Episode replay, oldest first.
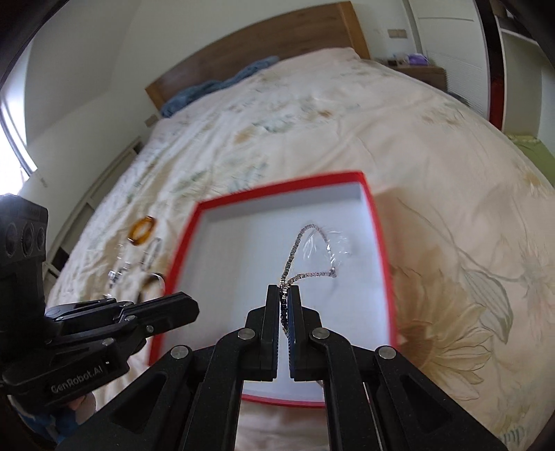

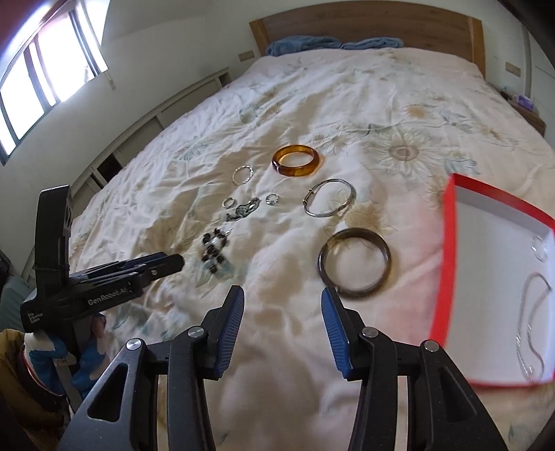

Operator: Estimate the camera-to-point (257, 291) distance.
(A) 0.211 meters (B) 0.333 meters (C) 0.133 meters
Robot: A
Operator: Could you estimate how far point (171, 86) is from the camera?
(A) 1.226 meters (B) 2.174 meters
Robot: A
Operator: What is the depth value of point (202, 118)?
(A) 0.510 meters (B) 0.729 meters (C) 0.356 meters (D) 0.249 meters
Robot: B
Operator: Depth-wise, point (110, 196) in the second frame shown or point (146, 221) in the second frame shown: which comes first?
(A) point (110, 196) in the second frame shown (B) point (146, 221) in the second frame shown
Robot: B
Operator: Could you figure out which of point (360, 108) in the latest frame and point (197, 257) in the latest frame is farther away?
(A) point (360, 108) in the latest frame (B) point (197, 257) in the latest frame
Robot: A
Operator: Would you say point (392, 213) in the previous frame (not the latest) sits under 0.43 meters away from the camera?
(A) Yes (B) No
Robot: A
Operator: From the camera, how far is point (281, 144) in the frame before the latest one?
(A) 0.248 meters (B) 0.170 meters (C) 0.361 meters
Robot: C
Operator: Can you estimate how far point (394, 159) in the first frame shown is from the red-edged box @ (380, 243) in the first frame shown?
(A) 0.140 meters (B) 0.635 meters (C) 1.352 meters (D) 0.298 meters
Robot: A
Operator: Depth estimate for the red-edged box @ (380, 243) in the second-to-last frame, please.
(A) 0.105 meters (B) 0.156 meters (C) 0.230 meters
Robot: B
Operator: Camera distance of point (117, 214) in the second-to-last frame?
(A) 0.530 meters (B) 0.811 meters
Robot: A
